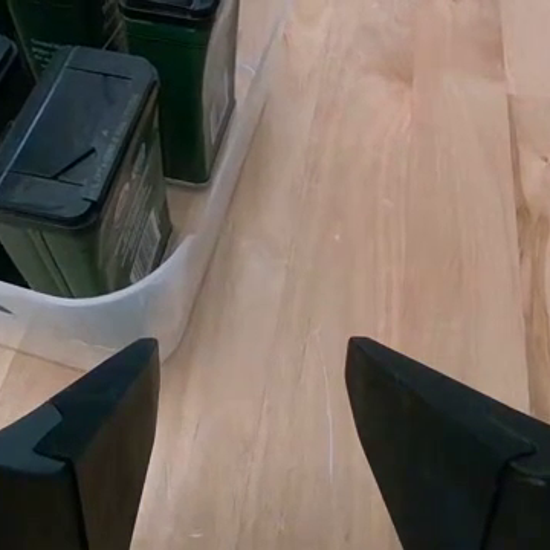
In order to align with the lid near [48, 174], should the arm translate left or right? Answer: left
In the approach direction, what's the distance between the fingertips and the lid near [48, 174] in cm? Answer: 2.0
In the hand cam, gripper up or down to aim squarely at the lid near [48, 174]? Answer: up
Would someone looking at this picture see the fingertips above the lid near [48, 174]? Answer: no
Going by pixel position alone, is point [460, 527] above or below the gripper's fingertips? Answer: below
